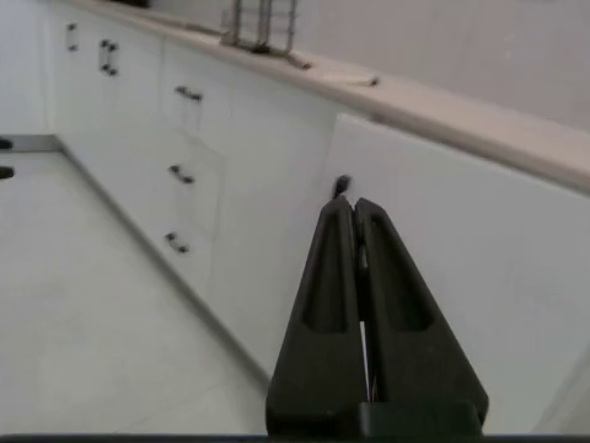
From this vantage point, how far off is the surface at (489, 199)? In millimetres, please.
Approximately 508 millimetres.
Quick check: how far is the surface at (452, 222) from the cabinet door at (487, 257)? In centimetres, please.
Approximately 6.7 centimetres.
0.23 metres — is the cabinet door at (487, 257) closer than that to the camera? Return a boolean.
False
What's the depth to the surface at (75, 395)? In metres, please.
Approximately 0.956 metres.
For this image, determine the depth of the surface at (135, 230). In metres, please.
Approximately 1.641 metres.
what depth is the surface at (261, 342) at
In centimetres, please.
Approximately 103.3 centimetres.
